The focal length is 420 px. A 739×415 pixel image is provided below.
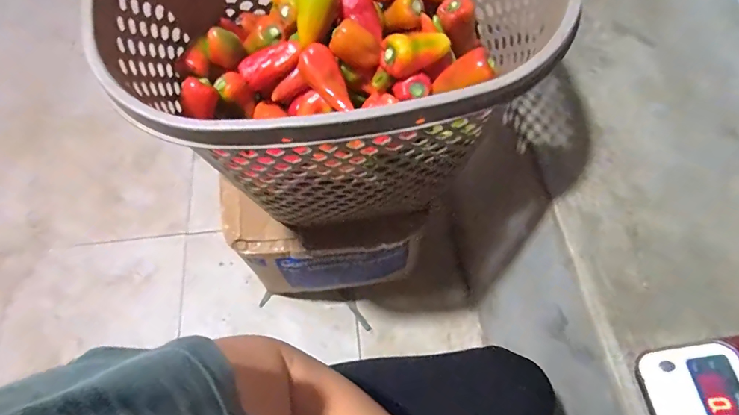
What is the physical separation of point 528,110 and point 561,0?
0.257 metres

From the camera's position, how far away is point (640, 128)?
61.2cm

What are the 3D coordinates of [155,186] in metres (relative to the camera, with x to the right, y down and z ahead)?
(-0.541, -0.054, 1.064)

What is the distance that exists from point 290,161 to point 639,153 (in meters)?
0.490

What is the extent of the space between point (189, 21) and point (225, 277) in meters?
0.621

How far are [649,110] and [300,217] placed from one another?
54.5 centimetres

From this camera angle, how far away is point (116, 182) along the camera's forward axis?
1.047m

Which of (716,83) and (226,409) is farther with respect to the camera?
(716,83)

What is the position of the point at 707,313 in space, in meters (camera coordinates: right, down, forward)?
(0.397, 0.124, 0.494)

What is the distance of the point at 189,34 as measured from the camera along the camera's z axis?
21.77 inches

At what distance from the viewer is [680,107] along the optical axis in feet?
2.045

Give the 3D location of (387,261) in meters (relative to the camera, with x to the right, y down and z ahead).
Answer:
(0.032, 0.100, 0.774)

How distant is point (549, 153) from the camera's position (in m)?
0.592

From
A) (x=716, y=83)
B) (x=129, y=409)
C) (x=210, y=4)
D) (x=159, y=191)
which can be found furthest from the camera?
(x=159, y=191)

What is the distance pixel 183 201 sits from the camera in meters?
1.061

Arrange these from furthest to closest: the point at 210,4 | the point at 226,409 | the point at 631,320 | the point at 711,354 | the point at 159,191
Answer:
the point at 159,191 > the point at 210,4 > the point at 631,320 > the point at 711,354 > the point at 226,409

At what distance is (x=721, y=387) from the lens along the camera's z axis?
0.403 meters

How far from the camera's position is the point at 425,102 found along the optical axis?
0.349m

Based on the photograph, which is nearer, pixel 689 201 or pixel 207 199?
pixel 689 201

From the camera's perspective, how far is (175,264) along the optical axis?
1.013 metres

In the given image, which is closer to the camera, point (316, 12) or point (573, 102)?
point (316, 12)

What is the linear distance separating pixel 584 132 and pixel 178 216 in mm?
911

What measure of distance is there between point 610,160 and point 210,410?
0.594 metres
